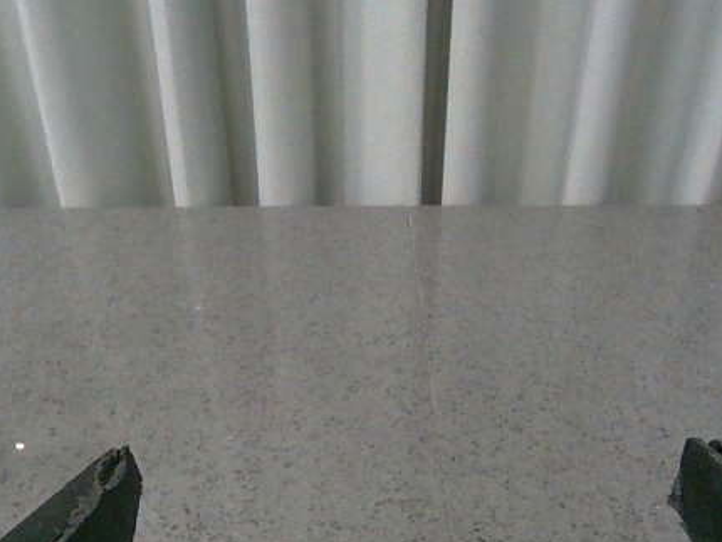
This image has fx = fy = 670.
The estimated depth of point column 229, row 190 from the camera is 68.2 centimeters.
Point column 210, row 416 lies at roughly 35.6 centimeters from the camera.
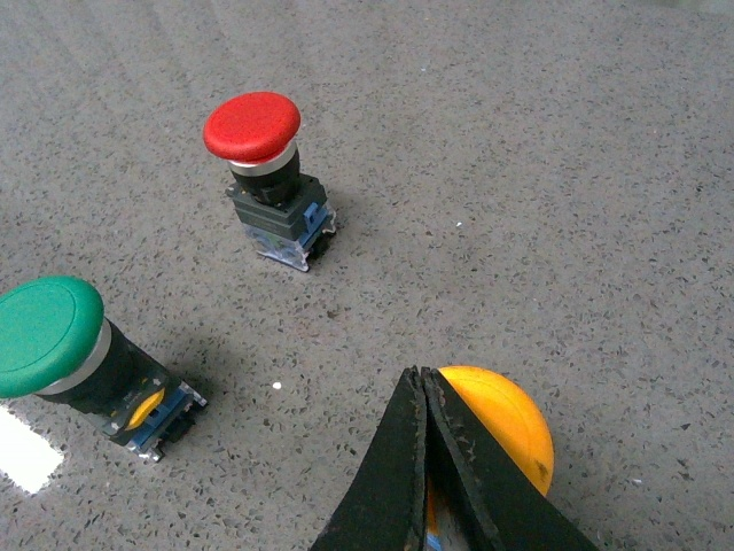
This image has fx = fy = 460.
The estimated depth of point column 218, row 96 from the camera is 30.7 centimeters.
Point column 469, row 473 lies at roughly 6.8 centimeters from the camera.
